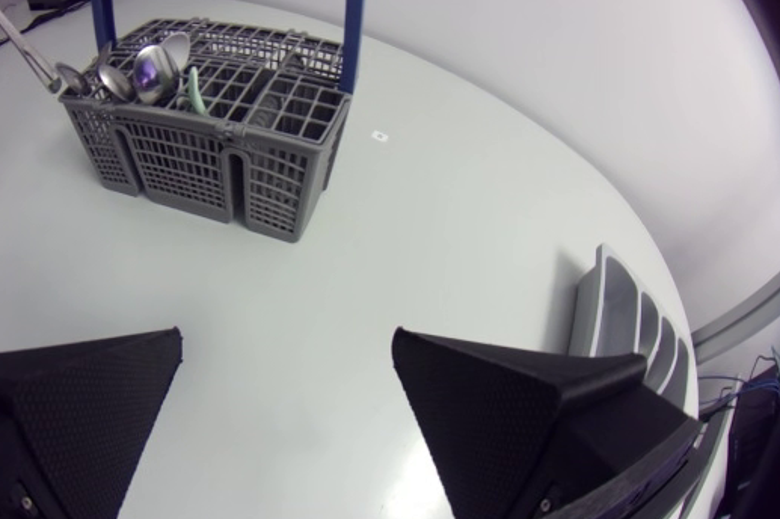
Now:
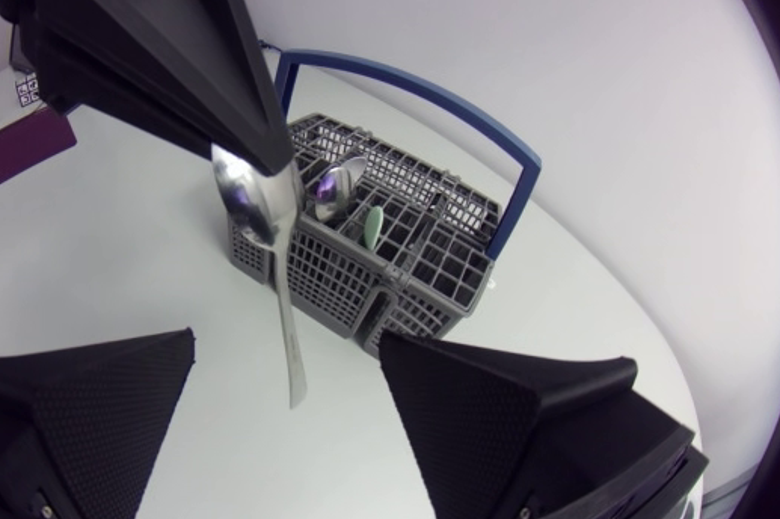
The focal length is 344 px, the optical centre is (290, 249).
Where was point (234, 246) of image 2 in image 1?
[100, 169]
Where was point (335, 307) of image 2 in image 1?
[202, 191]
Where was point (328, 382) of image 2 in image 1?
[219, 271]
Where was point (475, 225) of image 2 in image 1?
[325, 67]
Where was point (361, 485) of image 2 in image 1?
[283, 371]
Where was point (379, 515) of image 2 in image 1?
[315, 401]
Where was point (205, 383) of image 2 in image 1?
[102, 309]
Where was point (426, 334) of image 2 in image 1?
[295, 187]
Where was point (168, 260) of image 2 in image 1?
[49, 207]
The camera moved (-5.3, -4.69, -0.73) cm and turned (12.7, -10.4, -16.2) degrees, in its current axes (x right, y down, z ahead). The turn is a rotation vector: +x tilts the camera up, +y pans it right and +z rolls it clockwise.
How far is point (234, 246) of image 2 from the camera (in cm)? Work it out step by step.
Match in image 1: (100, 169)
Lens distortion: too large to triangulate
Estimated depth ≈ 33.7 cm
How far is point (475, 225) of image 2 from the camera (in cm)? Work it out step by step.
Match in image 1: (325, 67)
Lens distortion: too large to triangulate
Estimated depth ≈ 26.6 cm
